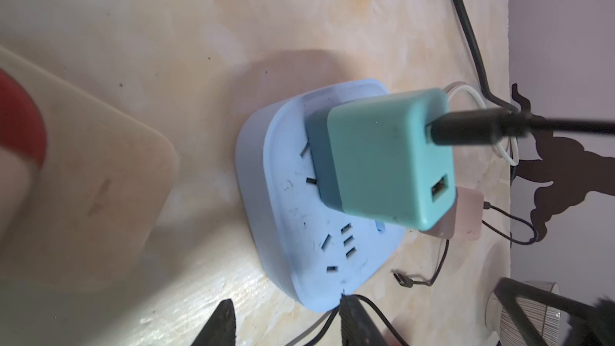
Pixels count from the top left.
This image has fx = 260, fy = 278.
Operator: What's the vertical misalignment between the gripper heading and the teal adapter @ [388, 161], seen in the wrist cam in cm? Answer in JSON. Count down as positive.
Robot: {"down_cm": -5.4}
Operator: Camera view: the teal adapter @ [388, 161] left or right of the gripper? Answer in JSON.
Robot: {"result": "right"}
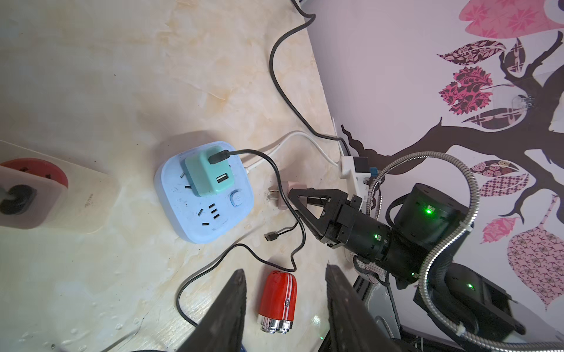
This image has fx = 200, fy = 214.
Operator: What's the vertical misalignment between the gripper heading and the teal adapter @ [207, 174], seen in the wrist cam in cm? Answer in JSON. Use signs: + is down.
Robot: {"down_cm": -0.4}
Operator: Camera view: the teal adapter @ [207, 174] left or right of the gripper? Answer in JSON.
Robot: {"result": "left"}
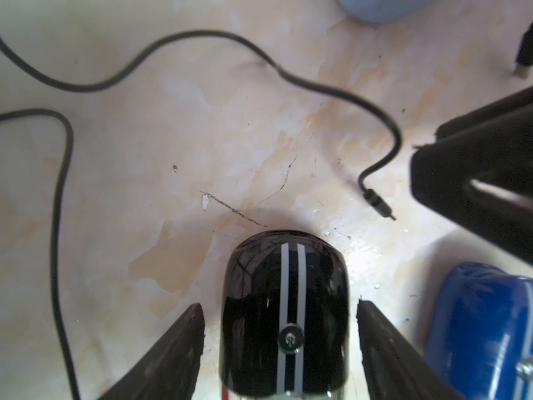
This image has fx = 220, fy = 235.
Operator: What's the vertical misalignment between the gripper heading and the blue shaver @ [495, 332], seen in the wrist cam in cm? Answer in JSON. Use signs: + is down.
Robot: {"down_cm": 0.8}
Operator: Camera view: the blue shaver @ [495, 332] left or right of the gripper? Answer in JSON.
Robot: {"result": "right"}
